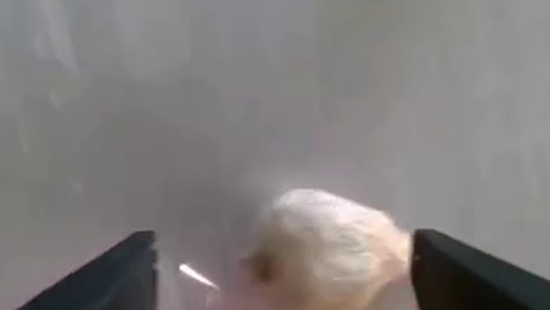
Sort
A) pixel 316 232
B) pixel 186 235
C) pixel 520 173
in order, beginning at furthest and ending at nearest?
pixel 520 173 > pixel 186 235 > pixel 316 232

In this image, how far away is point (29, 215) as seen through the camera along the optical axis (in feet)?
0.57

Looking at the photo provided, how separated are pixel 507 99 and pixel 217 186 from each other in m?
0.11

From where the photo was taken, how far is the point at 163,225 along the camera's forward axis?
0.18m

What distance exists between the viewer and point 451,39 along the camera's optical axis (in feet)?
0.65

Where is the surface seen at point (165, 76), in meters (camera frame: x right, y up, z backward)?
(-0.037, 0.026, -0.180)

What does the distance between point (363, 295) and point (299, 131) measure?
5.9cm

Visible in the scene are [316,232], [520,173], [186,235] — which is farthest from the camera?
[520,173]

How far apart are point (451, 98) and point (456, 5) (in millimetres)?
33

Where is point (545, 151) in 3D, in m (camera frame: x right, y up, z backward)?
(0.101, 0.001, -0.209)

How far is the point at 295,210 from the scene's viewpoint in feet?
0.57

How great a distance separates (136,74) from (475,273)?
0.13 metres

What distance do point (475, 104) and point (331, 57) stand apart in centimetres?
5.7

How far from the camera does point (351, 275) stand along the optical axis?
159 millimetres

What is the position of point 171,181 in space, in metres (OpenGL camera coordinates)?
(-0.035, -0.009, -0.182)

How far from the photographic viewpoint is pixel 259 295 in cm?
19.0

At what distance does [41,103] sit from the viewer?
173 millimetres

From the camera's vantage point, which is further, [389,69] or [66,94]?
[389,69]

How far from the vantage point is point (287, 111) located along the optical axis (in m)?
0.19

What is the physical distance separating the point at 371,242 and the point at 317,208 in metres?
0.02

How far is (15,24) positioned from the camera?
17.0 cm

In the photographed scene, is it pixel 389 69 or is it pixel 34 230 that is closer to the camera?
pixel 34 230

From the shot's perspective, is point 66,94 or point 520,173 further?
point 520,173
